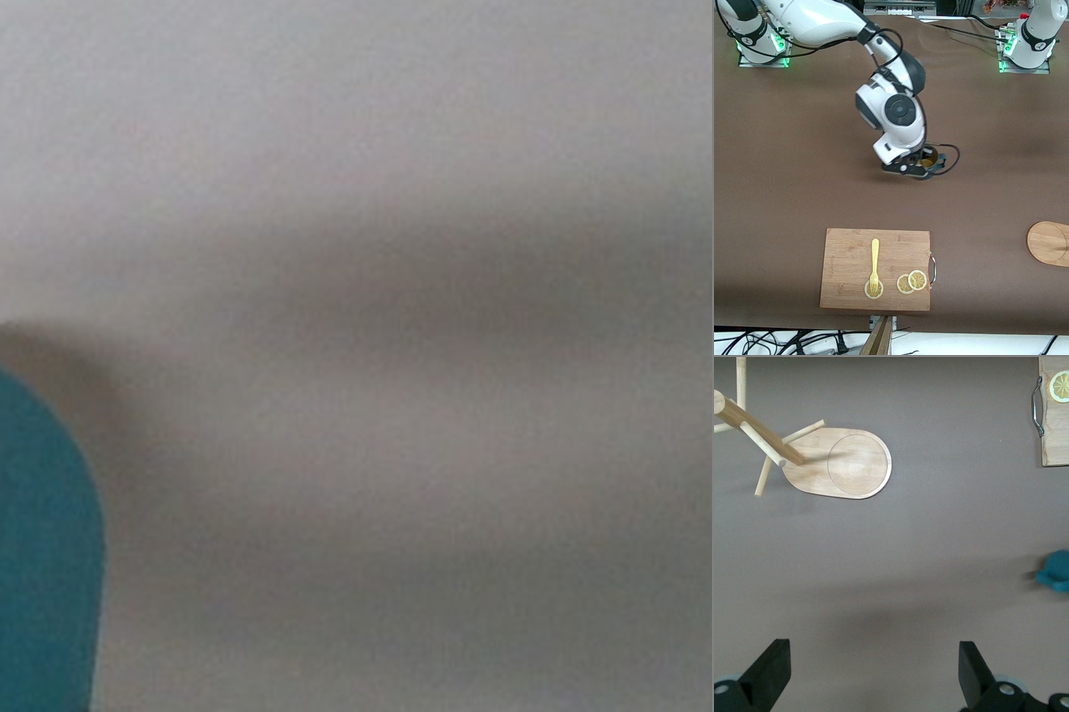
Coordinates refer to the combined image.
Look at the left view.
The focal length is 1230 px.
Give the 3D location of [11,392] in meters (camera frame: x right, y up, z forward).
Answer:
(-0.055, -0.006, 0.189)

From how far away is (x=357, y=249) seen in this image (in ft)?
0.78

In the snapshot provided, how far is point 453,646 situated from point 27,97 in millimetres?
140

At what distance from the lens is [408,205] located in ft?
0.77

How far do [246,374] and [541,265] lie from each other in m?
0.06

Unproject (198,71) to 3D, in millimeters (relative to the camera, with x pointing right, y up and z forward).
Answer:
(-30, 53, 227)

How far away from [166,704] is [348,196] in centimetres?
11.4

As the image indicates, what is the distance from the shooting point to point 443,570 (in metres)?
0.26

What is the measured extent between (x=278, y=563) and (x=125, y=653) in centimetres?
3.8

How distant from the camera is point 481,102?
232 millimetres

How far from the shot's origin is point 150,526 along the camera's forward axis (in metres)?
0.25

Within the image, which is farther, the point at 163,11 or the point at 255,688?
the point at 255,688

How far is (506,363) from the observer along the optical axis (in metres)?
0.24

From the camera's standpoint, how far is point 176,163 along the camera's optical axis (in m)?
0.23

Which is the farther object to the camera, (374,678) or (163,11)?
(374,678)

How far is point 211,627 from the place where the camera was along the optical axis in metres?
0.26

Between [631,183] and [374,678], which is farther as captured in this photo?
[374,678]

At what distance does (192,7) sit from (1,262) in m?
0.06

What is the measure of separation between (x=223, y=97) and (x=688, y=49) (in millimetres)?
84

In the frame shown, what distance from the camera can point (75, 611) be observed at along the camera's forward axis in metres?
0.16

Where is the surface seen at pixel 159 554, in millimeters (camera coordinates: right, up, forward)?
(-41, -41, 251)
